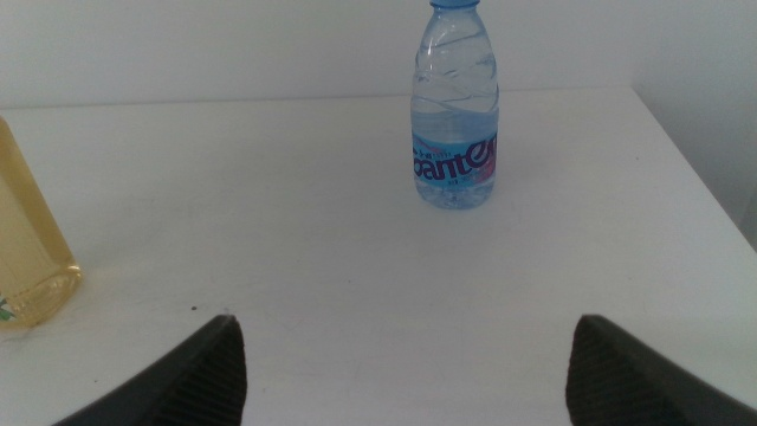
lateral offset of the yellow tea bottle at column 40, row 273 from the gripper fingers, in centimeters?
22.5 cm to the left
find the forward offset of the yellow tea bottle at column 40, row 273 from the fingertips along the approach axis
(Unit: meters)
around 0.209 m
